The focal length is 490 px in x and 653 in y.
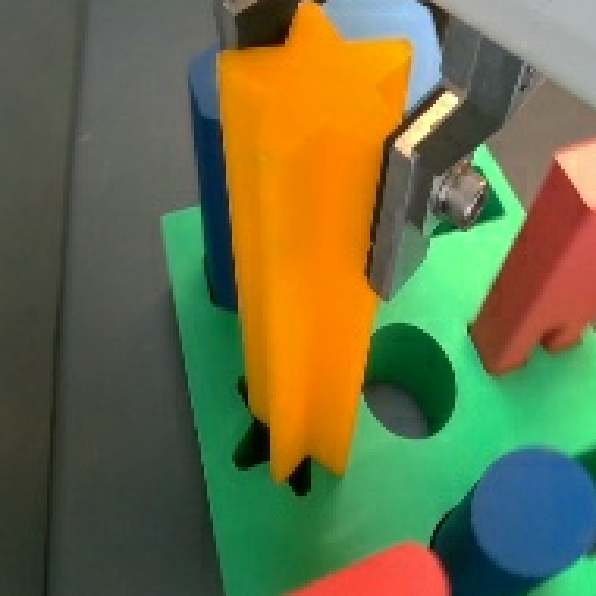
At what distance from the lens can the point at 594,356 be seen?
11.02 inches

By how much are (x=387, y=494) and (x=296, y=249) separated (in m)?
0.14

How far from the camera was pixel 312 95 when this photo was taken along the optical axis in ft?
0.40

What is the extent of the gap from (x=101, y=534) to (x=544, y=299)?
0.24 metres

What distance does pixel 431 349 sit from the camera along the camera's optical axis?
282 millimetres

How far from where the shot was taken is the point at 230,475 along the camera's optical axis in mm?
235

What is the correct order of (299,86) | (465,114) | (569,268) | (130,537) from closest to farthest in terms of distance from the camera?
(465,114), (299,86), (569,268), (130,537)

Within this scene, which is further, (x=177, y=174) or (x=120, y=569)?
(x=177, y=174)

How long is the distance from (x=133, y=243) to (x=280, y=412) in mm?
209

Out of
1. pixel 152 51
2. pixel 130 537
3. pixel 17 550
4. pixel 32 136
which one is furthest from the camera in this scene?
pixel 152 51

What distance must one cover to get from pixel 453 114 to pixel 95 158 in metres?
0.35

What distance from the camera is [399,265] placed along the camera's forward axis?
0.12 meters

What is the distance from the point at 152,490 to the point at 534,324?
0.708ft

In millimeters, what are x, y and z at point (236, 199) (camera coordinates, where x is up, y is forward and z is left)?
(23, 150, 19)

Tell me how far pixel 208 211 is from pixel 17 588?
0.17 m

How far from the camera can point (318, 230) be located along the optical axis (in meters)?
0.14

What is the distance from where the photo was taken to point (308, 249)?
14.1 centimetres

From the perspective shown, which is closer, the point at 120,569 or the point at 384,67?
the point at 384,67

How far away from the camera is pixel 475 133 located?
9.8cm

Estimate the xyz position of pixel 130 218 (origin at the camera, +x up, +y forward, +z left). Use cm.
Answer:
(4.5, 36.5, 12.5)

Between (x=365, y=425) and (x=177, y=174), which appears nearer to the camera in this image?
(x=365, y=425)

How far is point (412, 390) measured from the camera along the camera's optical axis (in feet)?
1.02

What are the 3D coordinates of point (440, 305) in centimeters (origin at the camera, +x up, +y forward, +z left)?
(-0.3, 28.7, -8.3)
